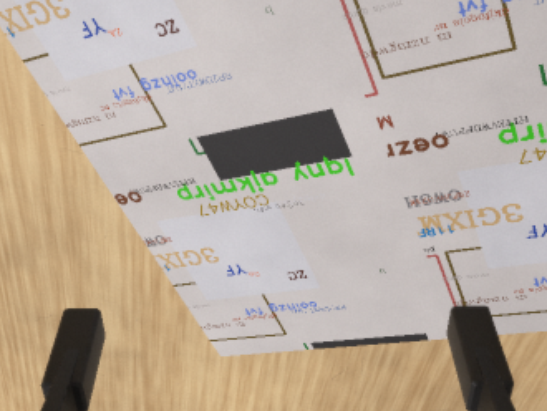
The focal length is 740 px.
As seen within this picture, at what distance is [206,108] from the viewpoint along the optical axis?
10.06 inches

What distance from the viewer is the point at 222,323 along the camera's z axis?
0.342m

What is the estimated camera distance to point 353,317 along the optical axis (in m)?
0.321

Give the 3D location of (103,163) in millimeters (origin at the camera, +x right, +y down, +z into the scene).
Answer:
(-66, -16, 284)

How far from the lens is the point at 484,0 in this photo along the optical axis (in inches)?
8.25

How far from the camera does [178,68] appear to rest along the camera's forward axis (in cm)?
24.6

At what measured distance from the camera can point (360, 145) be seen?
0.255 meters

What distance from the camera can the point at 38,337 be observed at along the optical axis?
37.9cm

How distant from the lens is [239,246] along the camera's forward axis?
0.993ft

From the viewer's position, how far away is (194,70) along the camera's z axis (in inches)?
9.64
